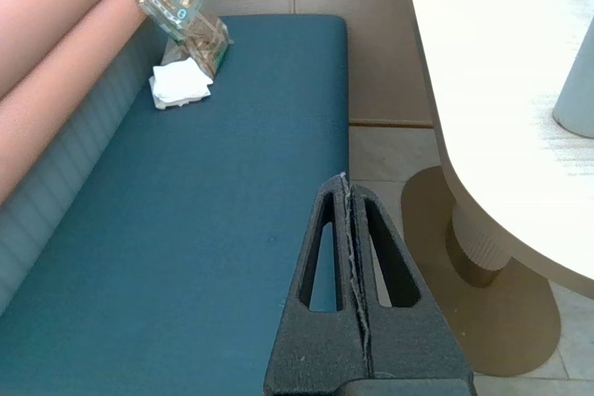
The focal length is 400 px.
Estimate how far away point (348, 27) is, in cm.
140.5
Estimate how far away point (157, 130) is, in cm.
92.7
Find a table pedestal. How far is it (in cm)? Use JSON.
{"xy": [492, 294], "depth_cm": 111.3}
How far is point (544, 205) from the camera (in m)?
0.336
